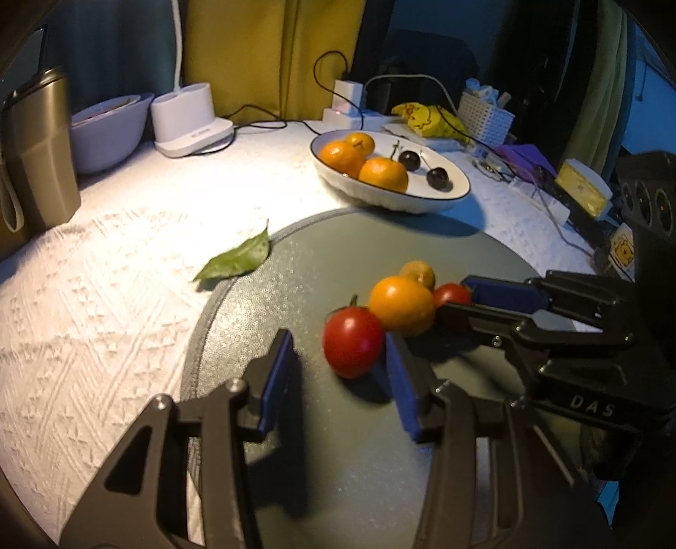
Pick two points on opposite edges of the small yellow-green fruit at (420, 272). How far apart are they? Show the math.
Actual size ≈ 2.2 cm
Edges: (404, 264), (436, 280)
Size in the image = sqrt((436 - 404)^2 + (280 - 264)^2) = 36 px
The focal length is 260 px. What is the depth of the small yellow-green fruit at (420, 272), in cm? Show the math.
Distance from the camera = focal length * actual size / size in the image = 260 * 2.2 / 36 = 15.9 cm
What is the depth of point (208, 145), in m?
0.283
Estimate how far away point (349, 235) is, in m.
0.196
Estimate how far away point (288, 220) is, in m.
0.200
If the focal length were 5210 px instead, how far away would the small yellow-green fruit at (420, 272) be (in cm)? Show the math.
Distance from the camera = focal length * actual size / size in the image = 5210 * 2.2 / 36 = 318.4 cm
